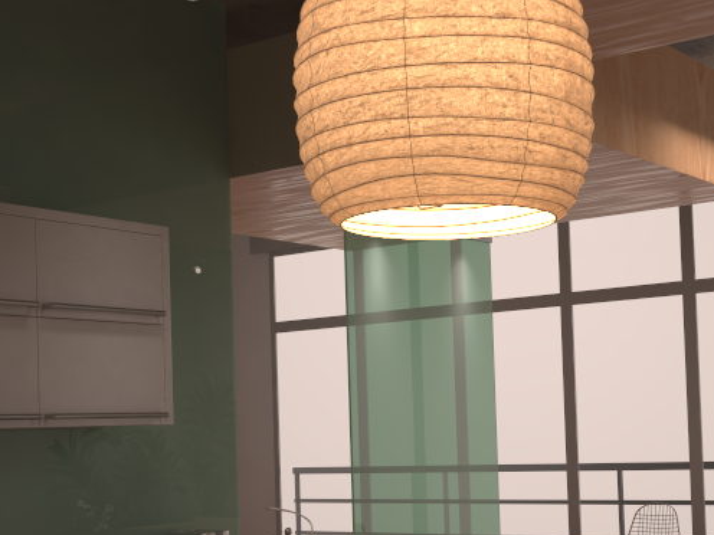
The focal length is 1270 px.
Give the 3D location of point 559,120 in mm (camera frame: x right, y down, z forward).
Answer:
(258, -188, 1625)

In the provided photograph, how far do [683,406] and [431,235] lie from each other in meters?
7.44

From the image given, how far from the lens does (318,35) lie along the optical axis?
1.67m

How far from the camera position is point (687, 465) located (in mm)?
8879

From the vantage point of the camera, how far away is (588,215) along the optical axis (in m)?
6.89

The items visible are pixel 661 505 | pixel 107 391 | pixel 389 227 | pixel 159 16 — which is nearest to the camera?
pixel 389 227

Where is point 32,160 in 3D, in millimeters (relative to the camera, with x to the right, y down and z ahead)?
(-1206, -393, 4942)

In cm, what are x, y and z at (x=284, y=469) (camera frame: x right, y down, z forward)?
(-65, 181, 1133)

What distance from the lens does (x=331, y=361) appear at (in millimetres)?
11076

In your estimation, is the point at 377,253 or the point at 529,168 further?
the point at 377,253

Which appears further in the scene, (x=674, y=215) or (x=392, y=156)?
(x=674, y=215)

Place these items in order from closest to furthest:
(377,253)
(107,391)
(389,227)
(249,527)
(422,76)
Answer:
1. (422,76)
2. (389,227)
3. (107,391)
4. (377,253)
5. (249,527)

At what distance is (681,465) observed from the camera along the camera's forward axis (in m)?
8.91

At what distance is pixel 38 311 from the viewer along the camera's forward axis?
4408mm

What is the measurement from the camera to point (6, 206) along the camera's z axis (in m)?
4.37

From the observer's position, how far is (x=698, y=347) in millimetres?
8912

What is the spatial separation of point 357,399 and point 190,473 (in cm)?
120

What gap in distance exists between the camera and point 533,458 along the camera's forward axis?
31.8ft

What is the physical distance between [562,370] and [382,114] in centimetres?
822

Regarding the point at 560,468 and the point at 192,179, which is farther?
the point at 560,468

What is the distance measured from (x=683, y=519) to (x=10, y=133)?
5.84m

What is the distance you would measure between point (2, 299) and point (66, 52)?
1.28m

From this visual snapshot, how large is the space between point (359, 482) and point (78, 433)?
1746mm
